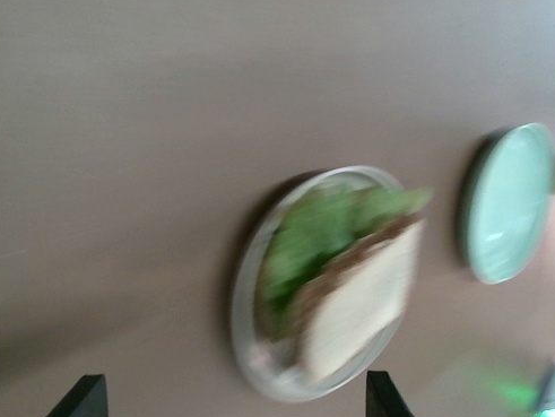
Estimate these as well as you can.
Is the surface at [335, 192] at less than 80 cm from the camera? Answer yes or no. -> yes
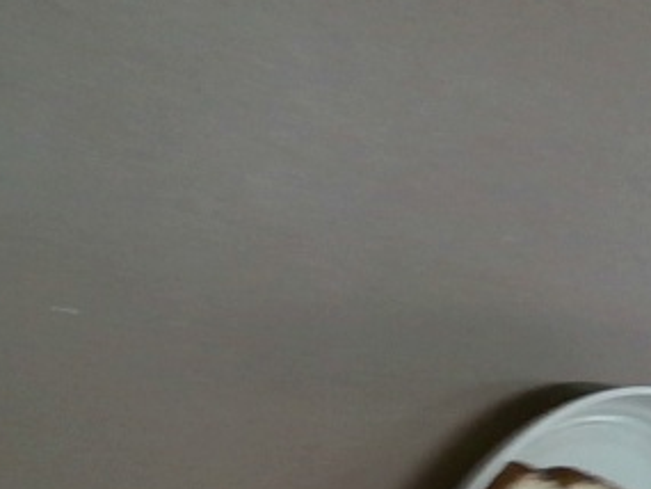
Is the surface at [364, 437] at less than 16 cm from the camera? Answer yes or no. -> no
